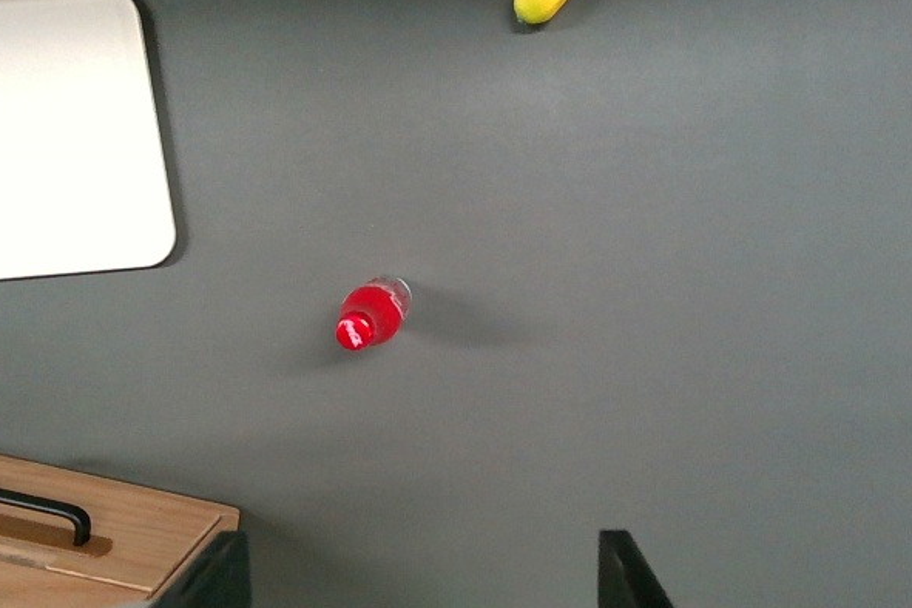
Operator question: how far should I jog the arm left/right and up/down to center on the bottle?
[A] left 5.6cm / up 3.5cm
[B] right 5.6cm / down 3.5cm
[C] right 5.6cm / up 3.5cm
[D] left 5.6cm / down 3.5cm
A
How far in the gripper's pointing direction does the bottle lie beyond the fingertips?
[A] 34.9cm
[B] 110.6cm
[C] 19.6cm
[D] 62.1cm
A
